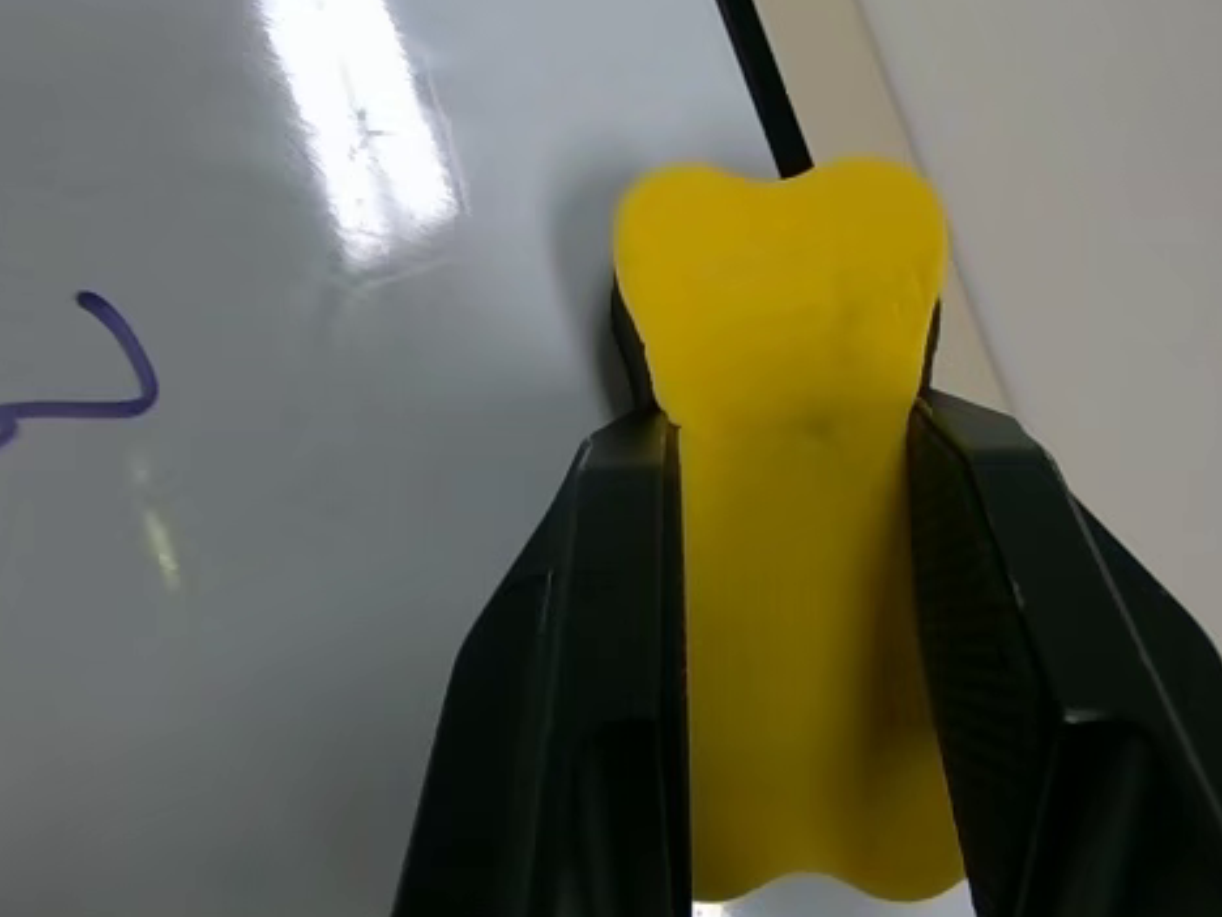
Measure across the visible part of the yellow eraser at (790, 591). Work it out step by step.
True size ≈ 6.3 cm
Edge pixels: (780, 180), (797, 872)
Apparent size = √((797 − 780)² + (872 − 180)²) = 692 px
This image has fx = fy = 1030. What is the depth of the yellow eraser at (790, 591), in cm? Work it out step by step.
Distance = focal length × true size / apparent size = 1030 × 6.3 / 692 = 9.4 cm
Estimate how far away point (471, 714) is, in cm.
6.4
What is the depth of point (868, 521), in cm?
9.3
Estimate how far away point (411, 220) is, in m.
0.105
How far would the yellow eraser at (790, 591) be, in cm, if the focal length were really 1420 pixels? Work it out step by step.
Distance = focal length × true size / apparent size = 1420 × 6.3 / 692 = 12.9 cm
